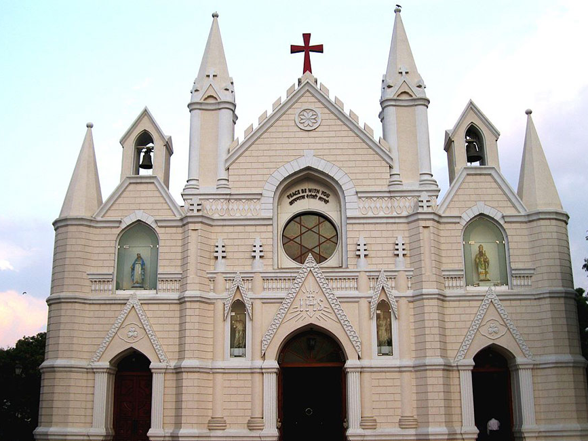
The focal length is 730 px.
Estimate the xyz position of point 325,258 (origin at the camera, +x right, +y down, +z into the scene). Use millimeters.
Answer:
(968, 1143, 22070)

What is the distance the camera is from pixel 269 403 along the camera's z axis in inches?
798

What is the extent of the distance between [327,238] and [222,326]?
165 inches

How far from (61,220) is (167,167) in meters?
3.73

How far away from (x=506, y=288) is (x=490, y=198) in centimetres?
280

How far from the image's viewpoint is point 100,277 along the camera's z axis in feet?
70.7

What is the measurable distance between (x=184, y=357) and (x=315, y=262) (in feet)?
15.1

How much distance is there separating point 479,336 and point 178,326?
862cm

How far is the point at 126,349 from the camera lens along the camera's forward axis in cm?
2078

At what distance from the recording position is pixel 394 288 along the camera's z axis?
2118cm

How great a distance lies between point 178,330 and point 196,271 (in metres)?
1.76

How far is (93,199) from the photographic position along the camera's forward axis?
22.5m

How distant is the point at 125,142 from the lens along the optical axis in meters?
23.2

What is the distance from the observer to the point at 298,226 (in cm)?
2249

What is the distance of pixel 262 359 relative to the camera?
2060cm

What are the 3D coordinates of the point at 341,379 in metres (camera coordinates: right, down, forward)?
(1.39, 4.66, 21.31)

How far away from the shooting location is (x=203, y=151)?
74.7 feet

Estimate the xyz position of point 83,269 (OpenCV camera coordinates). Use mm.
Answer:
(-6262, 1439, 21519)

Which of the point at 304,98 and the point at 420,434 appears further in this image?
the point at 304,98
